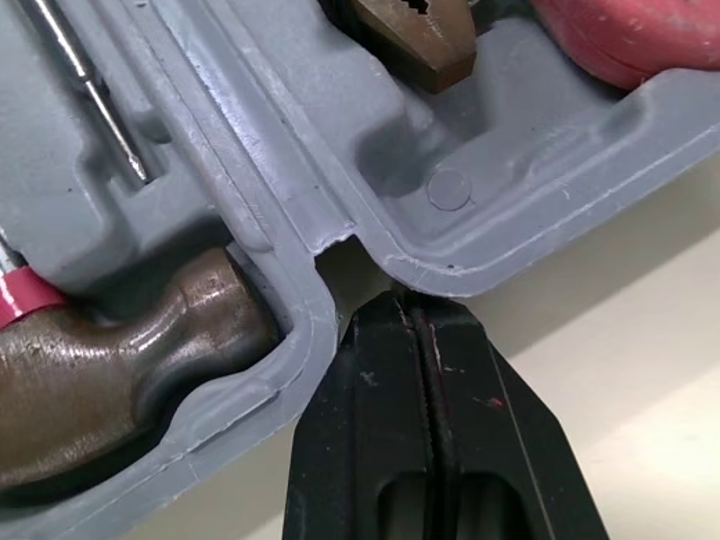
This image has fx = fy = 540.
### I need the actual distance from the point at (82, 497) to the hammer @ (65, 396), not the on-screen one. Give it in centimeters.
1.6 centimeters.

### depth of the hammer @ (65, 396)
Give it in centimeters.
8.6 centimeters.

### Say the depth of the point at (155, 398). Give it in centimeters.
8.4 centimeters.

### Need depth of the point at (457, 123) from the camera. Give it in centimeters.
10.7 centimeters.

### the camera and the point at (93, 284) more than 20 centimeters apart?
No.

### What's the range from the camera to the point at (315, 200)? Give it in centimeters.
8.7 centimeters.

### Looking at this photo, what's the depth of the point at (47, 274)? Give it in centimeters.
9.1 centimeters.

